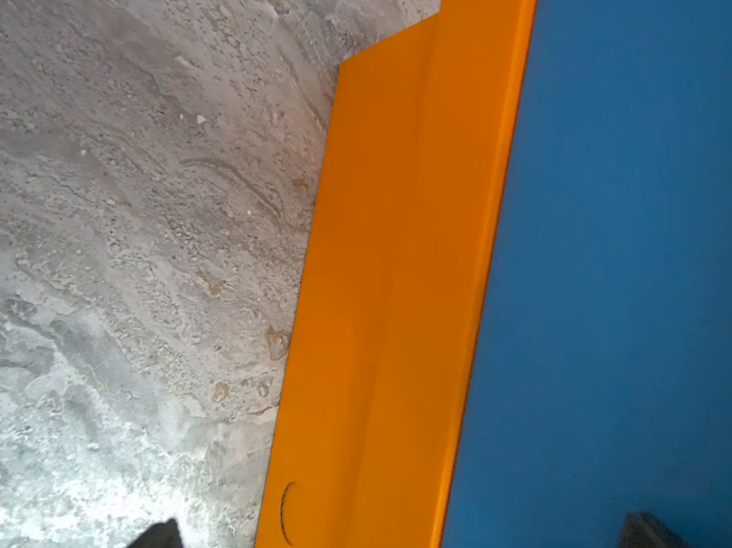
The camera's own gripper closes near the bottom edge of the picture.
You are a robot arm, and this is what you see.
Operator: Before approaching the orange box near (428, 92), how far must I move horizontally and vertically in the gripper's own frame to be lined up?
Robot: right 0.010 metres, then up 0.070 metres
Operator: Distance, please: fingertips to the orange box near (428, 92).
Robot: 0.136 metres
